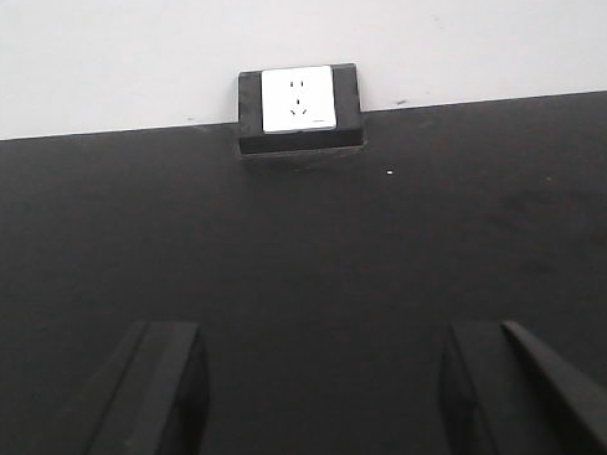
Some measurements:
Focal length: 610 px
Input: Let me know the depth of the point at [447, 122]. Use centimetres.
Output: About 73.7 centimetres.
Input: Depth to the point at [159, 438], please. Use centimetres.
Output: About 8.8 centimetres.
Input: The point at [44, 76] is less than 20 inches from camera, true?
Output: No.
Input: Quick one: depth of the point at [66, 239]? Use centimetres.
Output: About 62.2 centimetres.
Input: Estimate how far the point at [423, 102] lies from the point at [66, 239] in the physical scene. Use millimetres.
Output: About 454 millimetres.
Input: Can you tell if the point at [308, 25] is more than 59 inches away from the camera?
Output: No.
